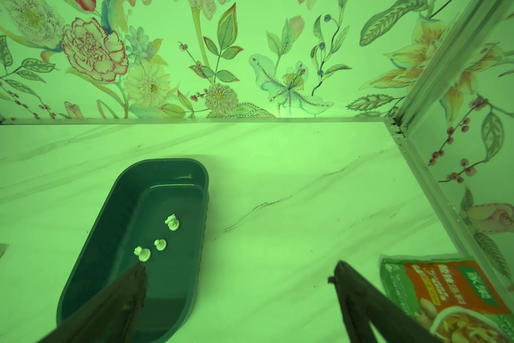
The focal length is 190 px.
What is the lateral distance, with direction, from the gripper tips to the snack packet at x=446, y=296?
right 26.9 centimetres
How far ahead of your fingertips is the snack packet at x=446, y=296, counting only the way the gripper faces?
8.2 centimetres
